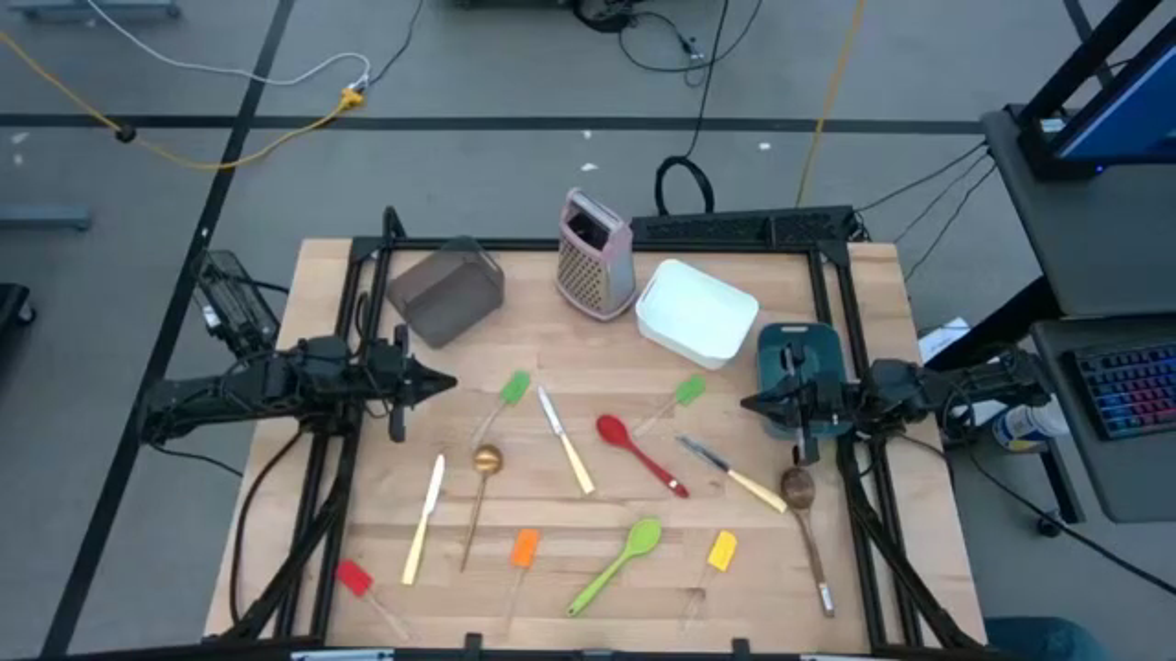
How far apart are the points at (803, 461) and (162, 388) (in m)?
0.931
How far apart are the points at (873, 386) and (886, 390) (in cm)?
2.2
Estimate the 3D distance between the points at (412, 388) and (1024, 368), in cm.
91.4
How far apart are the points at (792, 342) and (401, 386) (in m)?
0.587
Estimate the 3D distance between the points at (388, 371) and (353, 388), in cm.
7.8
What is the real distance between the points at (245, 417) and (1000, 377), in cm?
116.1
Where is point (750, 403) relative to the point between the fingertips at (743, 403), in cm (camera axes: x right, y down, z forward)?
0.9, -0.1, -0.7
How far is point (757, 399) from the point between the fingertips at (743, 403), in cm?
2.2
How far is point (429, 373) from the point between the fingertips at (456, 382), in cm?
4.5
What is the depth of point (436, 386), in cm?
90.1
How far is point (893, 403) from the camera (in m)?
0.782
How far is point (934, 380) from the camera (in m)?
0.868
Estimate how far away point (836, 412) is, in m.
0.782
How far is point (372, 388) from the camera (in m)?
0.854
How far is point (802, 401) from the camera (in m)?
0.849
